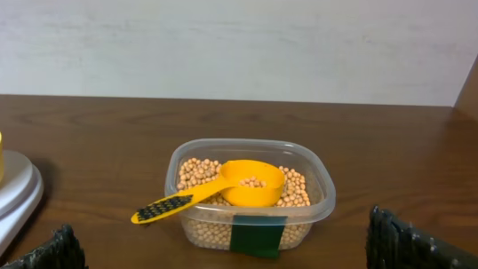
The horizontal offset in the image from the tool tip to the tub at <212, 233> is 0.002 m to the left.
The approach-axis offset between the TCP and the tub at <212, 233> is 0.137 m.
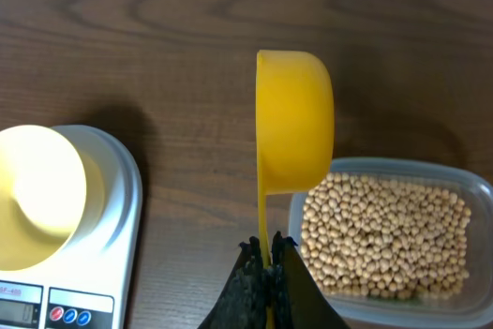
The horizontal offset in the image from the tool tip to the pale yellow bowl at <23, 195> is 0.225 m to the left.
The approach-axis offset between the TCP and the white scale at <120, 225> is 0.163 m.
